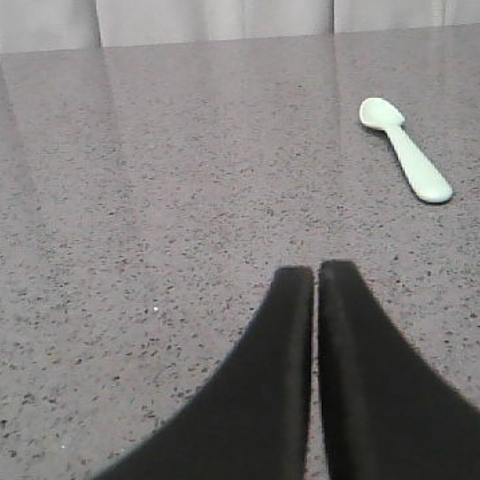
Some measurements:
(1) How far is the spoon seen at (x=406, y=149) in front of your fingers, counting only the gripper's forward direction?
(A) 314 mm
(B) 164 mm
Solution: A
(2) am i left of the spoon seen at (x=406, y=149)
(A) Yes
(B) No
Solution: A
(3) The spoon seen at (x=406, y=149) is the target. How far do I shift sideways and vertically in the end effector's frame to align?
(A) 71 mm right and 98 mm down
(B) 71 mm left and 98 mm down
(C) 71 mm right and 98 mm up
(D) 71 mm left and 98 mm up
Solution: A
